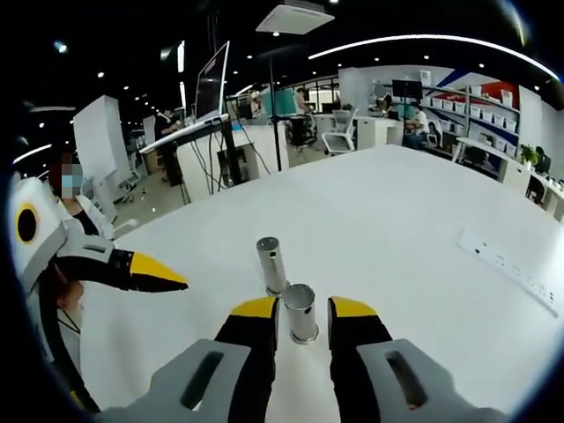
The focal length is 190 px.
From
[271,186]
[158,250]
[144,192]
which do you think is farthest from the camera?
[144,192]

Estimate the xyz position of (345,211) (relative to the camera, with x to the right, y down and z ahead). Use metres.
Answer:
(0.087, -0.007, 0.305)

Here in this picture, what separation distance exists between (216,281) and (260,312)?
0.135 m

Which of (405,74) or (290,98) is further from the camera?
(405,74)

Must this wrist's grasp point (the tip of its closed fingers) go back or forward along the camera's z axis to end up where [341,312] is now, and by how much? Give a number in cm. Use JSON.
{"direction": "back", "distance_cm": 4.9}

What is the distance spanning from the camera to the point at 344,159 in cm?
55.9

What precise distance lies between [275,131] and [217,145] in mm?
586

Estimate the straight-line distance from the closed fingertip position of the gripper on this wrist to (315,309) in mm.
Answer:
49

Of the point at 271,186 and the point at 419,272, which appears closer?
the point at 419,272

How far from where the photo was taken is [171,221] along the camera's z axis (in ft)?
1.071

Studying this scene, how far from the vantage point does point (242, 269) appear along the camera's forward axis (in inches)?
8.41

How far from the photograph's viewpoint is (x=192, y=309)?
6.37 inches

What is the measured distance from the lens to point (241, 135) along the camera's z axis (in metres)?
1.751

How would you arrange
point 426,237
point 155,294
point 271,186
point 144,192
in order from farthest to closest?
1. point 144,192
2. point 271,186
3. point 426,237
4. point 155,294

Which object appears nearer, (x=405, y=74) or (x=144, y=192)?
(x=144, y=192)

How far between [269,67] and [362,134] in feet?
7.315

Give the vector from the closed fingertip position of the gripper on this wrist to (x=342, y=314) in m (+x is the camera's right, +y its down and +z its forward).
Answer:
(0.018, -0.017, -0.050)

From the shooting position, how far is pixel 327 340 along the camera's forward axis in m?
0.132

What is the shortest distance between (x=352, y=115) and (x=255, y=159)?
1.307m

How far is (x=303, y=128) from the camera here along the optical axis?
144.03 inches

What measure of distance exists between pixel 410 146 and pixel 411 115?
26.68 inches

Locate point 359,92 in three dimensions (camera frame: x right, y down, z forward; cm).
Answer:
(189.3, -358.3, 433.6)

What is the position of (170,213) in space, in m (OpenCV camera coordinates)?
(-0.280, -0.004, 0.358)

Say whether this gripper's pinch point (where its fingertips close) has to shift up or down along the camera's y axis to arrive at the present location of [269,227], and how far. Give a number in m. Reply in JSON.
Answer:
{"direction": "up", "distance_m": 0.043}

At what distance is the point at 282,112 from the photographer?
58.11 inches

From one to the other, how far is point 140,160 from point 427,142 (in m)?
6.546

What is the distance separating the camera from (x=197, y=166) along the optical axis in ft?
5.174
